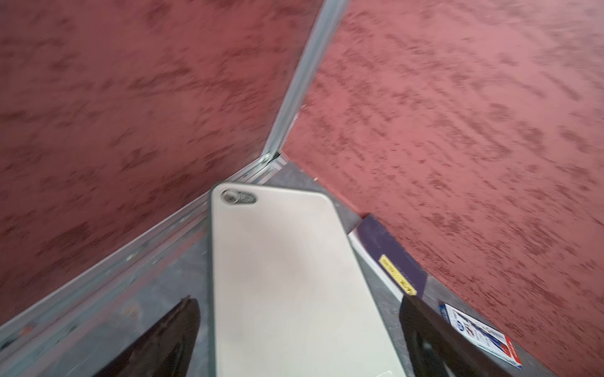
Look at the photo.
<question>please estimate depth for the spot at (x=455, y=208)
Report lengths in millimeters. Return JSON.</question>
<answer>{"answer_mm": 456}</answer>
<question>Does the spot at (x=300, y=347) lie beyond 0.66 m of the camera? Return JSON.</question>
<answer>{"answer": false}</answer>
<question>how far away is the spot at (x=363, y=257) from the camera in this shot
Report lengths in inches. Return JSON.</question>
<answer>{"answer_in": 17.7}</answer>
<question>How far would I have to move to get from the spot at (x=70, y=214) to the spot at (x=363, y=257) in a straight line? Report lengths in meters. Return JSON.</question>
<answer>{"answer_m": 0.450}</answer>
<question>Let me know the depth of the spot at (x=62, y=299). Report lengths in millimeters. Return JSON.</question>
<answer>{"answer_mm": 236}</answer>
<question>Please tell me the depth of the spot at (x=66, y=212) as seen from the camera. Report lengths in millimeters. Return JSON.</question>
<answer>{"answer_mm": 206}</answer>
